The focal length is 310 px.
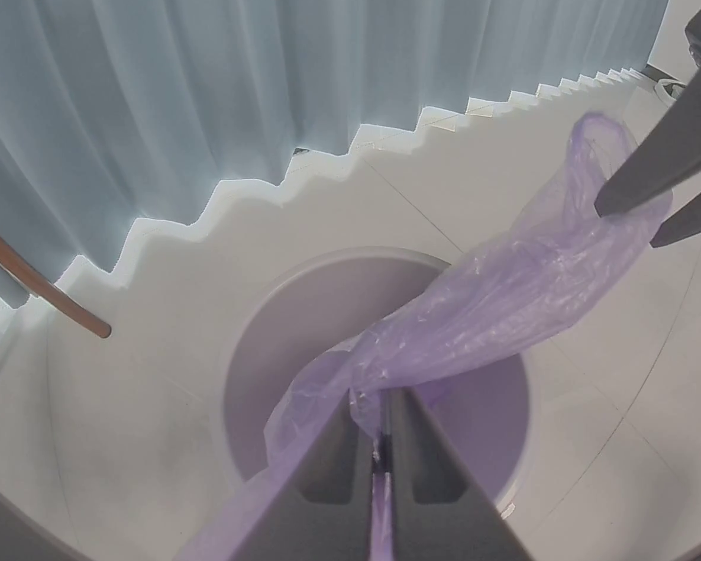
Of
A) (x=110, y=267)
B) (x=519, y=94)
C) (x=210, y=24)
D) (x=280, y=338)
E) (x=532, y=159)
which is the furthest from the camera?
(x=519, y=94)

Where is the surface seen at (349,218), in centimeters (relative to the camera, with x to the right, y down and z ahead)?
(-0.3, -11.8, 58.3)

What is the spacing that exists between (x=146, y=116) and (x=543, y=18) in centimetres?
105.5

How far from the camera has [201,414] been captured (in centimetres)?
40.9

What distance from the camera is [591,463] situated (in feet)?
1.098

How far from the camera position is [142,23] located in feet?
0.971

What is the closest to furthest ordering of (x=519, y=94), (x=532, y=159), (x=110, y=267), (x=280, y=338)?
1. (x=280, y=338)
2. (x=110, y=267)
3. (x=532, y=159)
4. (x=519, y=94)

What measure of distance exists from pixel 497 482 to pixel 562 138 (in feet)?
3.125

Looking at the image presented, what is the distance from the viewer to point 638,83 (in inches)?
41.27

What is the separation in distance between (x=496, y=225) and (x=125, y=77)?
688 millimetres

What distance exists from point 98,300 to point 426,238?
0.635 m

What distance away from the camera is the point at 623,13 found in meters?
0.669

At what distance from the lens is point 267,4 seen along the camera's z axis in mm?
369

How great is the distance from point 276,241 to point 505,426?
0.472 meters

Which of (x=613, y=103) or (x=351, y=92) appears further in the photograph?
(x=613, y=103)

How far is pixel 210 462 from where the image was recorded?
14.81 inches

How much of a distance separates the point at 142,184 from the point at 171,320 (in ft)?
0.802

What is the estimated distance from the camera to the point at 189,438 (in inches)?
15.41

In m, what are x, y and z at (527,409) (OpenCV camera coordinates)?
(0.120, 0.094, 0.190)

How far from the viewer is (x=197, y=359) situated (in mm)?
449

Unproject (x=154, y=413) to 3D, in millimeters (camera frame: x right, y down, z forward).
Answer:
(-289, 205, 405)

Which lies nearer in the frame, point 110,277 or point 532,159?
point 110,277

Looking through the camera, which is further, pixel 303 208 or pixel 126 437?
pixel 303 208
